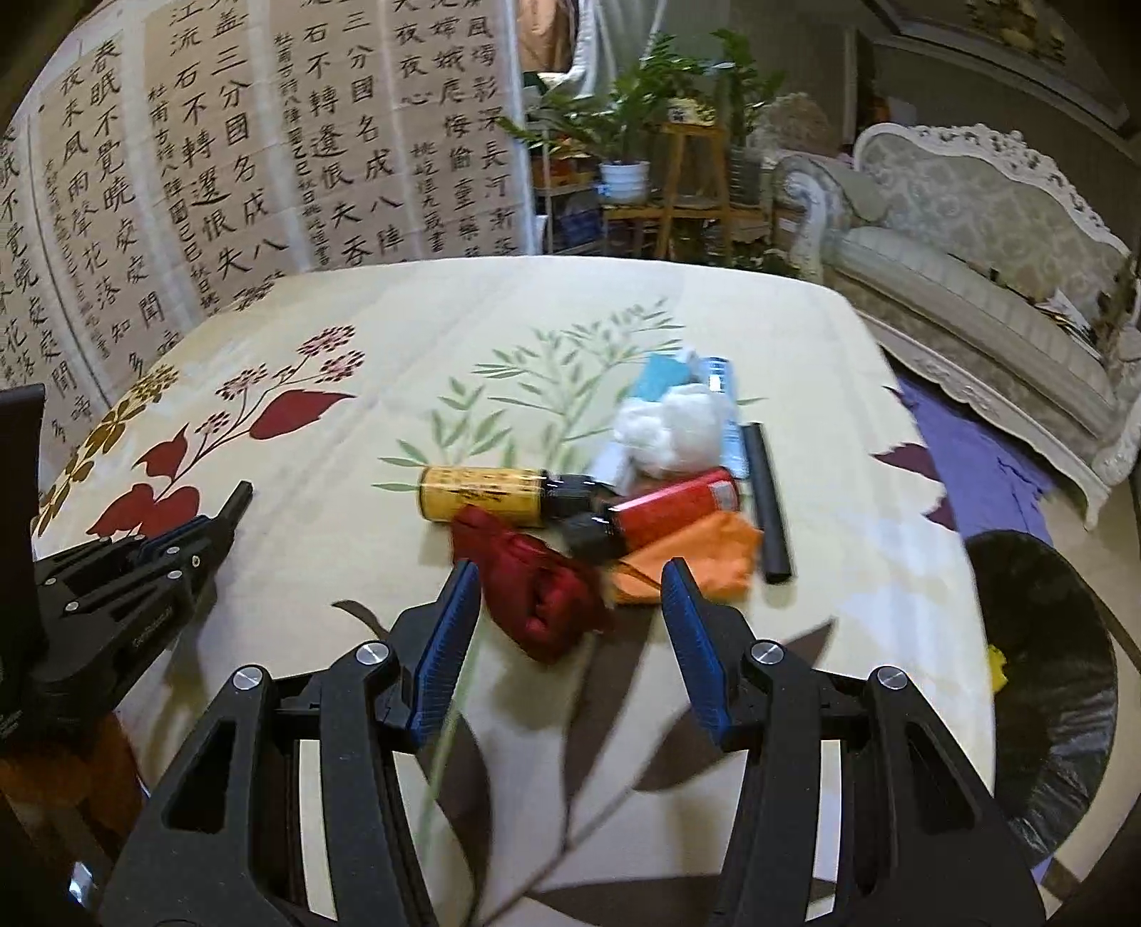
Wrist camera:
Q1. Dragging the black tube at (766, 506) to the left in the image: toward the centre or away from the centre? Return JSON.
A1. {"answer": "toward the centre"}

Q2. One statement says the black tube is right of the image centre; another says it is left. Which should be rejected, the first or the second? Return JSON.
A2. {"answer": "the second"}

